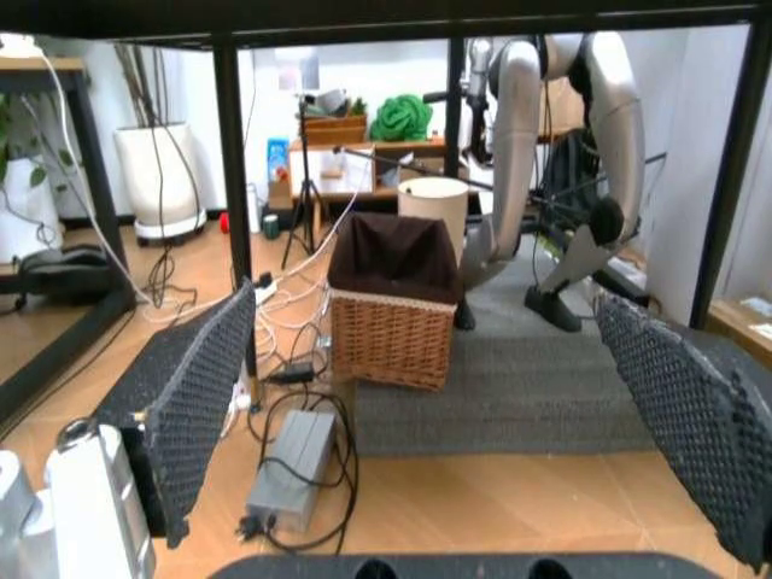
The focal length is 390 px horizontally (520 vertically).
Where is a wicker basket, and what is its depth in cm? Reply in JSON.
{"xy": [392, 340], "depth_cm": 94.9}
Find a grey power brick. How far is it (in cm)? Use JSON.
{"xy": [280, 495], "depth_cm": 84.6}
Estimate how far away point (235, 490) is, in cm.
91.7
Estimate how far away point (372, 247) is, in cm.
127.3
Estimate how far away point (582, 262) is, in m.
1.11
